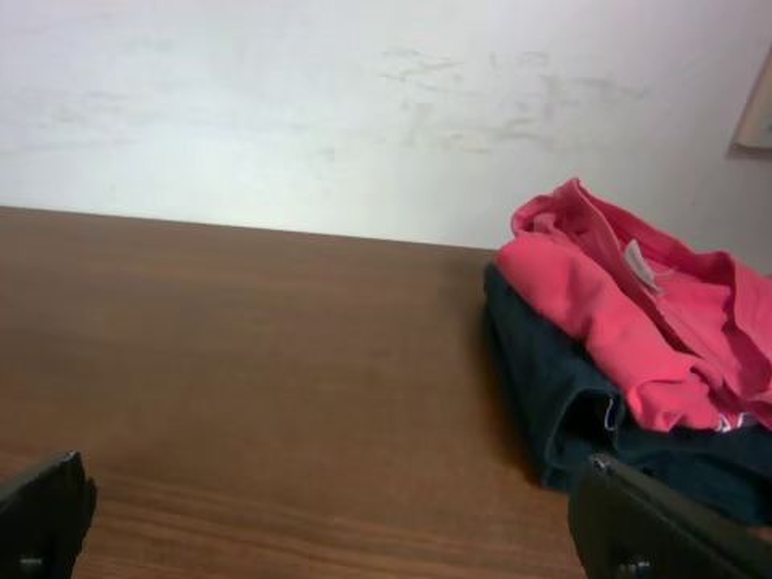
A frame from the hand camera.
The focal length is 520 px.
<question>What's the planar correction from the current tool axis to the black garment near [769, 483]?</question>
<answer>right: 24.5 cm, down: 14.8 cm</answer>
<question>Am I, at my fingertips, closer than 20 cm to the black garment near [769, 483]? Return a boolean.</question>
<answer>false</answer>
